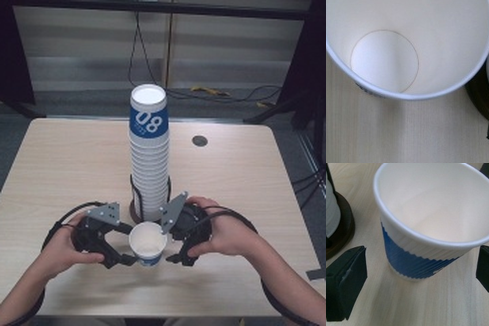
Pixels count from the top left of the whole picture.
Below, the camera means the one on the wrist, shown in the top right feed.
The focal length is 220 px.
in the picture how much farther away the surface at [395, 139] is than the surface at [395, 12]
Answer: 1.4 inches
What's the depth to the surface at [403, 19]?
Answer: 5.7 inches
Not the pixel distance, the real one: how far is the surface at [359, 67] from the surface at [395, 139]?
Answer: 2.5 inches
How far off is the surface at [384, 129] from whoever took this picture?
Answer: 6.7 inches
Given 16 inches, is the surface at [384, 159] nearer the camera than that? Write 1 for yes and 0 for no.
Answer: 1
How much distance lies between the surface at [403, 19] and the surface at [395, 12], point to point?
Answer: 0.4 inches
